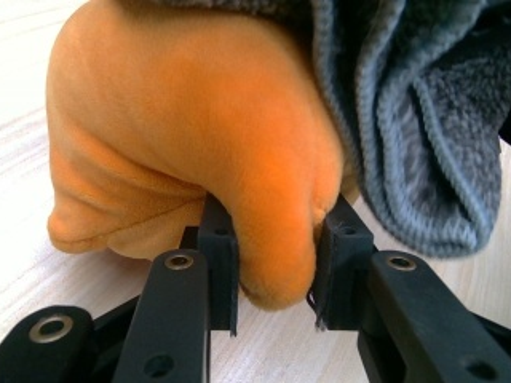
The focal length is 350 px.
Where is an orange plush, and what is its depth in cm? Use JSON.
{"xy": [187, 114], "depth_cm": 7.2}
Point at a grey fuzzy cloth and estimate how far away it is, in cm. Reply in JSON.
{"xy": [419, 102], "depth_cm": 8.3}
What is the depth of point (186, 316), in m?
0.06
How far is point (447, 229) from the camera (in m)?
0.09
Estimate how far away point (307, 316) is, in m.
0.17
